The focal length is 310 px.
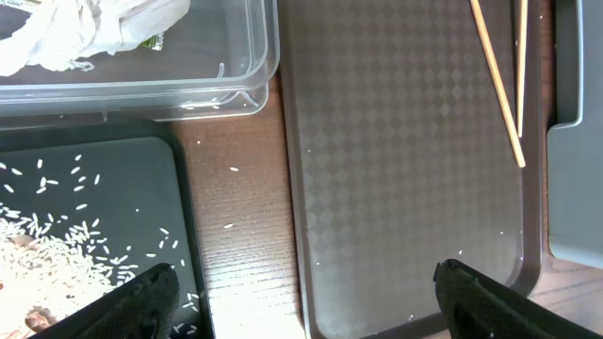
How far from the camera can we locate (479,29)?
0.323 m

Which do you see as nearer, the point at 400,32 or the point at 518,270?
the point at 400,32

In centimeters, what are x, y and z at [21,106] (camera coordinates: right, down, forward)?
(-18.7, -4.2, 20.0)

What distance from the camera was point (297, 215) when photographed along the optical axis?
0.891 feet

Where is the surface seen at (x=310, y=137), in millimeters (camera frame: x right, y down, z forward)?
(5, -29, 270)

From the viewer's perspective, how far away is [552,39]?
36.0 centimetres

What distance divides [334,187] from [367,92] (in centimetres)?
9.5

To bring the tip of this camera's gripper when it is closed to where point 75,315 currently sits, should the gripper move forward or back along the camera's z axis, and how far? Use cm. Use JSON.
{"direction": "back", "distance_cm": 3.3}

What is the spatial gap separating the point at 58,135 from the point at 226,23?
0.478 ft

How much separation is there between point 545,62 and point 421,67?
179mm

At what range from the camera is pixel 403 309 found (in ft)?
1.035

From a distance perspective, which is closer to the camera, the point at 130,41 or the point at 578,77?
the point at 130,41

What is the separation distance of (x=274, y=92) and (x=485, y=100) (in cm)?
23.7

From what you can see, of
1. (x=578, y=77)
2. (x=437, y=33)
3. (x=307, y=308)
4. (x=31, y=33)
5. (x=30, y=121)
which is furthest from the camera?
(x=578, y=77)

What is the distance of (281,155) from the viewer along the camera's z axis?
0.265 m

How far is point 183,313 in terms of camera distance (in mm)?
244

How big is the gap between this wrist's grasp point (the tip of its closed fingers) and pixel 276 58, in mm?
109

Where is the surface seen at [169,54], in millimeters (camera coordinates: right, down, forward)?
(-102, -87, 229)

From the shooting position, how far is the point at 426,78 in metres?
0.307

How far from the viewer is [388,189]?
30.1 centimetres

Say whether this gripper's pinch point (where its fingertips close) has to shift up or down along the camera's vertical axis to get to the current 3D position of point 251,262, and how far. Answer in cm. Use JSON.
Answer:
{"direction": "down", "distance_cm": 4.5}

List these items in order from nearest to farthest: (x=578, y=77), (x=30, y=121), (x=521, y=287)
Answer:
(x=30, y=121) < (x=578, y=77) < (x=521, y=287)

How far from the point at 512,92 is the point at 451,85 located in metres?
0.086

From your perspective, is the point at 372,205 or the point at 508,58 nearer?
the point at 372,205

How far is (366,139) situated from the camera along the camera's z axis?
0.289 metres

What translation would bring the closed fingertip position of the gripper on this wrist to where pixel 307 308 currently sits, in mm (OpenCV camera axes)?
(4, 93, 185)
